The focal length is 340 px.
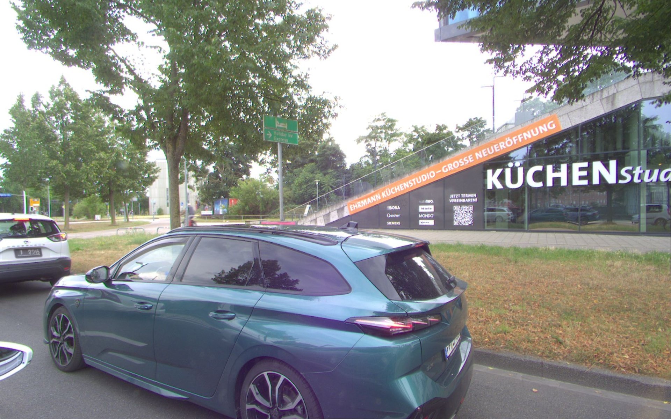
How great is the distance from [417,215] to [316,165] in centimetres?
4583

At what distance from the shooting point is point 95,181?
32497 millimetres

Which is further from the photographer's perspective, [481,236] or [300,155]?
[481,236]

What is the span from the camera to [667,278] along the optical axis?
6546 mm

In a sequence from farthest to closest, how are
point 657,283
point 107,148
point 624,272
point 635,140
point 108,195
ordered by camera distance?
point 108,195, point 107,148, point 635,140, point 624,272, point 657,283

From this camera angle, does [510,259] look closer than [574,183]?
Yes

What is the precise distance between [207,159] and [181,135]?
0.82 metres

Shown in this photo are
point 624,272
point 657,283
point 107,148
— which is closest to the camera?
point 657,283

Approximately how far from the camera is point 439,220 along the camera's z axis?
1870cm

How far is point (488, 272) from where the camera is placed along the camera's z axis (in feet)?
24.4

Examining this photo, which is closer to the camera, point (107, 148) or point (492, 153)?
point (492, 153)

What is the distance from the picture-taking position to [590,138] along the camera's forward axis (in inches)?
907

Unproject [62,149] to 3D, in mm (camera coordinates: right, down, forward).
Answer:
(-22088, -5173, 27668)

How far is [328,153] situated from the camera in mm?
53049

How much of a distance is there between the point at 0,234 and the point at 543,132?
18.8 meters

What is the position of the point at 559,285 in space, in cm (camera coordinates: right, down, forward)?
(399, 120, 613)

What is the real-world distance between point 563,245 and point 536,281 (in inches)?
266

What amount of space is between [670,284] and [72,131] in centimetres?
3595

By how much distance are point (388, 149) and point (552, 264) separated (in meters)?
47.8

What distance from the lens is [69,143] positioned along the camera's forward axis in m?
28.6

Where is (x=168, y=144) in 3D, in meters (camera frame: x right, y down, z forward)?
(-4.16, -1.72, 8.53)

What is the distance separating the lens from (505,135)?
1670cm

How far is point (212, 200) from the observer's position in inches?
2331
